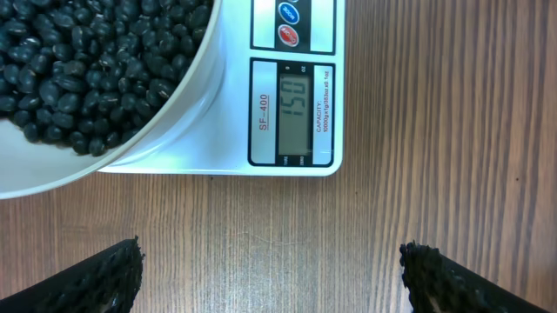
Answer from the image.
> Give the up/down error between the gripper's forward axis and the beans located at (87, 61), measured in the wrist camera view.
2.1 inches up
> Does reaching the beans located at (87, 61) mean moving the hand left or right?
left
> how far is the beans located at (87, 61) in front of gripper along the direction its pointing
3.1 inches
